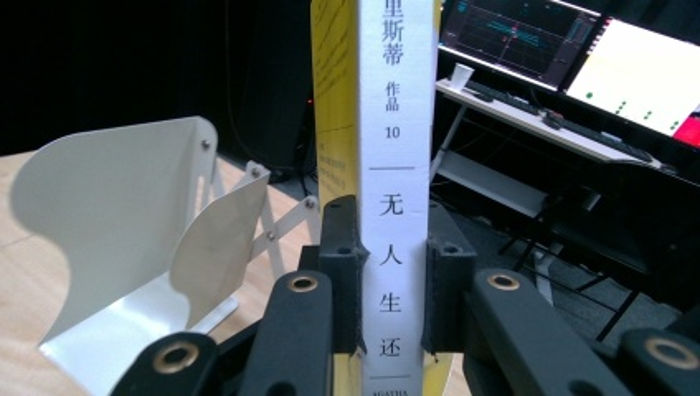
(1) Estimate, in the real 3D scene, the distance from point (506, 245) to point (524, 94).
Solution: roughly 2.7 feet
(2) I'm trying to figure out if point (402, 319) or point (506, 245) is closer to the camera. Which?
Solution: point (402, 319)
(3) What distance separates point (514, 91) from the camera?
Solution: roughly 5.4 feet
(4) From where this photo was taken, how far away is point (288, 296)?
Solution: roughly 0.2 feet
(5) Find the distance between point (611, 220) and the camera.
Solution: roughly 5.3 feet
